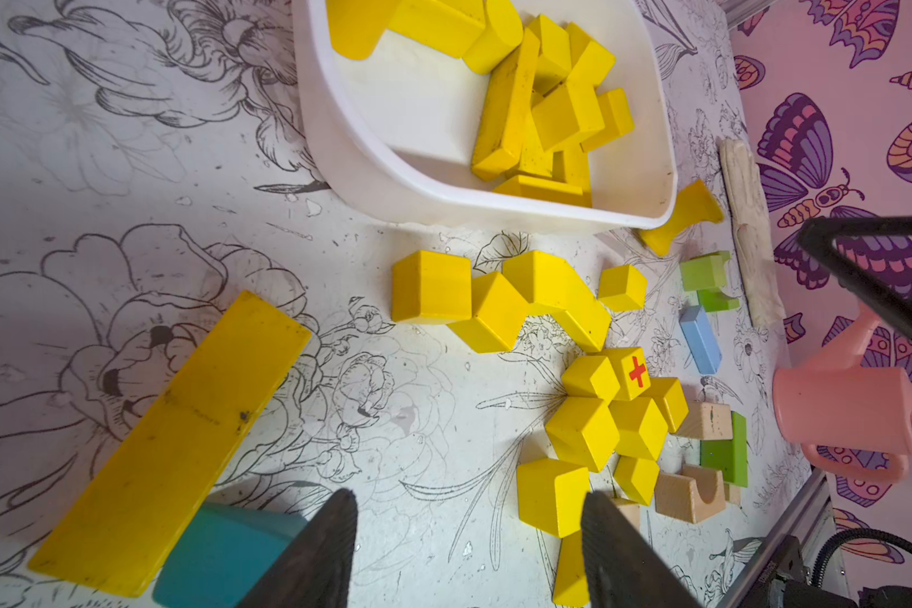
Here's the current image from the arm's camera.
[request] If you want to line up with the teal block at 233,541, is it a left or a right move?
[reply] My answer: left.
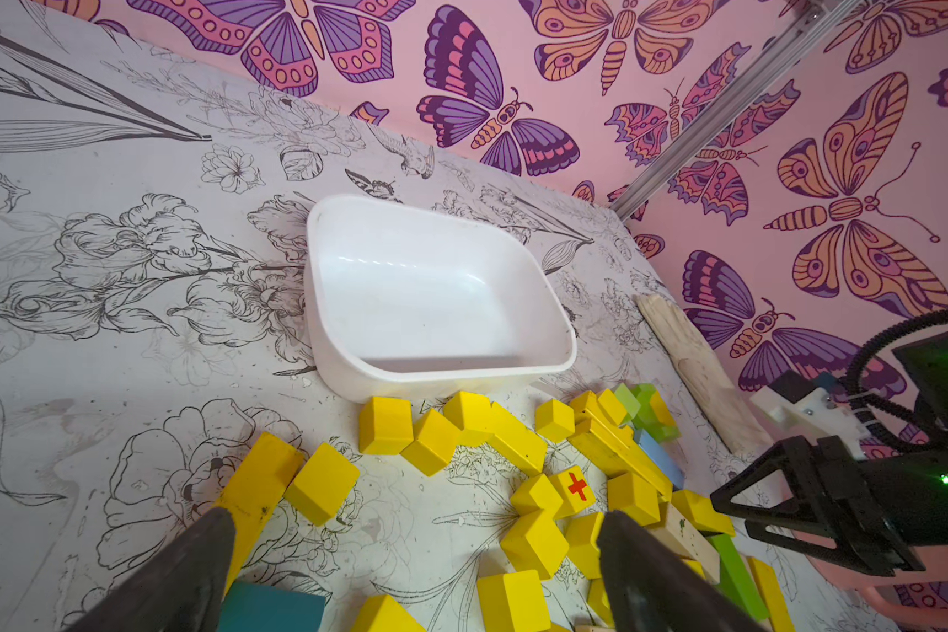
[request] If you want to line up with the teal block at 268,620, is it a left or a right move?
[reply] My answer: left.
